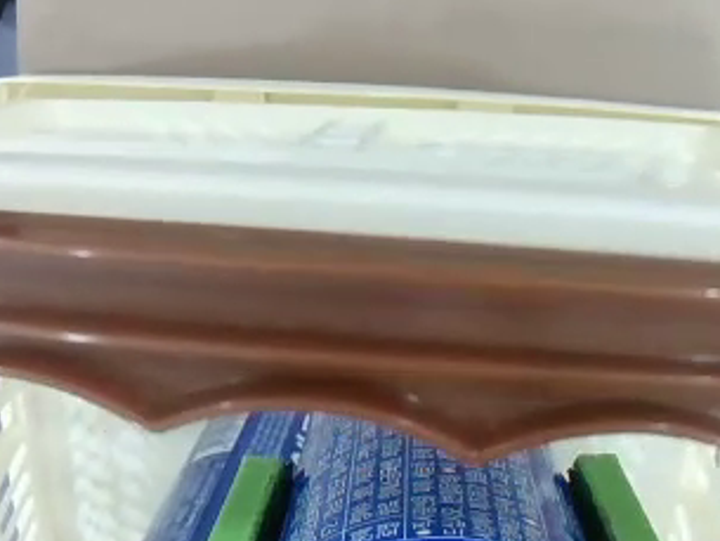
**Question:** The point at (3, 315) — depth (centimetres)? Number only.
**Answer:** 6.7

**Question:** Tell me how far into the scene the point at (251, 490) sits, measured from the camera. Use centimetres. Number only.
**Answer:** 12.9

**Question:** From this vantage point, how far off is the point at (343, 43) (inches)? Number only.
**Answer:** 10.1

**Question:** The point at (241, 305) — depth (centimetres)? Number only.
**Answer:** 6.6

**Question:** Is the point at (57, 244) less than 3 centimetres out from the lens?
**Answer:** No

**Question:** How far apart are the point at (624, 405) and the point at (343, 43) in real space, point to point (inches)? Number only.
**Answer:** 8.2

